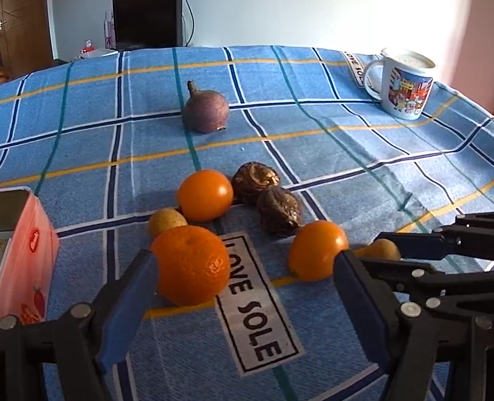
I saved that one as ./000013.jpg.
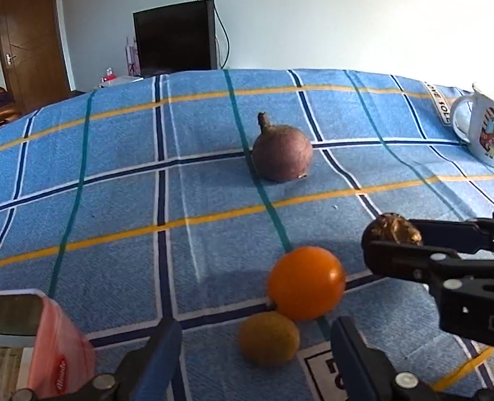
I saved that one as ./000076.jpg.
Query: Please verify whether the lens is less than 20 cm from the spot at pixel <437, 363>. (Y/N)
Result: Y.
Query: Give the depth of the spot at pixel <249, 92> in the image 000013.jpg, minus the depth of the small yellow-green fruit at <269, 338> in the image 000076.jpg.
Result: 23.6 cm.
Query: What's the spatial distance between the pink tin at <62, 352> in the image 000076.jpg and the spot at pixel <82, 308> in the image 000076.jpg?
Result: 5.4 cm.
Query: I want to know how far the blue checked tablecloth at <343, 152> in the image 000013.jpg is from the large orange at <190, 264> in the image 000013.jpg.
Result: 21.0 cm.
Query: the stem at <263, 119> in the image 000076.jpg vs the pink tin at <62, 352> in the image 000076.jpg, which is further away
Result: The stem.
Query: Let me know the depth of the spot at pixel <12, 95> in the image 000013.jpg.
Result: 26.2 cm.
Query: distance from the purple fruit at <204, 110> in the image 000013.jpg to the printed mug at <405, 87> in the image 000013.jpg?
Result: 29.8 cm.
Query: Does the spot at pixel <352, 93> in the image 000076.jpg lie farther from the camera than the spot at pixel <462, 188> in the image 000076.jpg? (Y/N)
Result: Y.
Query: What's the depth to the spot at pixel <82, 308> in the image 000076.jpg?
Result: 14.5 cm.
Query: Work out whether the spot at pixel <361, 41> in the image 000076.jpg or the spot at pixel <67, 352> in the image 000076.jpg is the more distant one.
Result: The spot at pixel <361, 41> in the image 000076.jpg.
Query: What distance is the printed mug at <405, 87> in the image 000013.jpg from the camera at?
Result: 34.0 cm.
